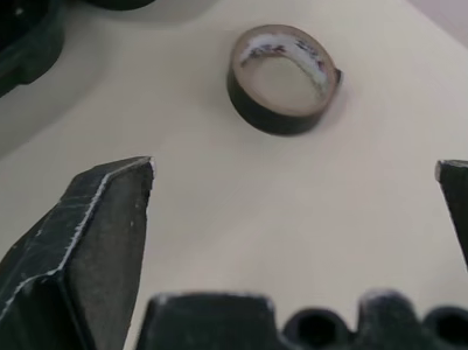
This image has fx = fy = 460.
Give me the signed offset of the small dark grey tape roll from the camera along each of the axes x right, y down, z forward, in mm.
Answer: 2, -58, 228
